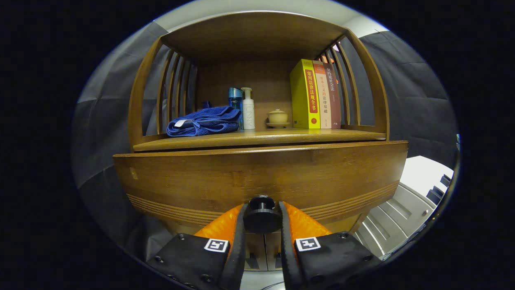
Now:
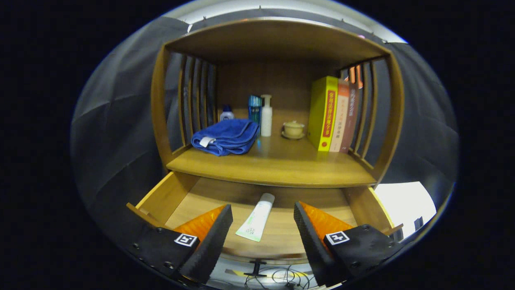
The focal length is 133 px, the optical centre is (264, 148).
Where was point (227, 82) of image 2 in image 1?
[207, 82]
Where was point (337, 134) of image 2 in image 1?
[324, 109]
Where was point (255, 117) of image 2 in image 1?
[235, 106]
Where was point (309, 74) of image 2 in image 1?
[285, 67]
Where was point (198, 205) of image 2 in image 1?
hidden
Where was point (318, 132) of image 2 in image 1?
[304, 112]
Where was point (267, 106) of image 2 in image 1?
[247, 98]
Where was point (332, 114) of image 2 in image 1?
[314, 90]
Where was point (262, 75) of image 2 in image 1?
[240, 72]
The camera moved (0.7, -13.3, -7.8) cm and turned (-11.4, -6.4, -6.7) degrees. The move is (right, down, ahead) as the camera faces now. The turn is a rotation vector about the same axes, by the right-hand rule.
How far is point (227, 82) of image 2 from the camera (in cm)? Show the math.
Same point in image 1: (207, 82)
Lens distortion: too large to triangulate
Depth by eye ≈ 53.3 cm
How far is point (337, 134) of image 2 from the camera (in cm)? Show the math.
Same point in image 1: (324, 109)
Lens distortion: too large to triangulate
Depth by eye ≈ 40.6 cm
